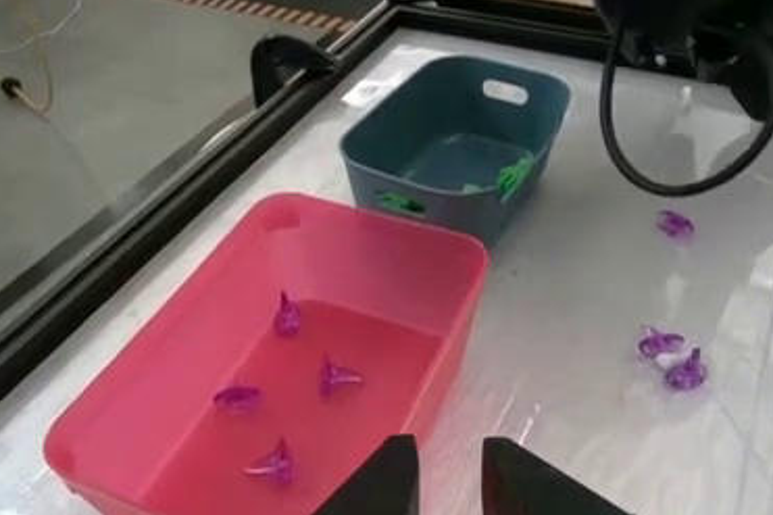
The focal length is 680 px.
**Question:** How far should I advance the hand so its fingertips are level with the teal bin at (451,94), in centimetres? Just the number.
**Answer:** 41

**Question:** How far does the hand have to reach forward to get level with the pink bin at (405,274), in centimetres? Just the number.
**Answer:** 25

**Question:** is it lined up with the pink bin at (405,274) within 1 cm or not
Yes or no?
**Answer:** No

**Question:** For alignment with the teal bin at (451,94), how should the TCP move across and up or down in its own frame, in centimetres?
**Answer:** right by 3; up by 6

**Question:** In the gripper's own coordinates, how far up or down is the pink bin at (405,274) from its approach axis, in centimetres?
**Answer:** down by 3

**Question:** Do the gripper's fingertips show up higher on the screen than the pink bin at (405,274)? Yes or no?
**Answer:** No

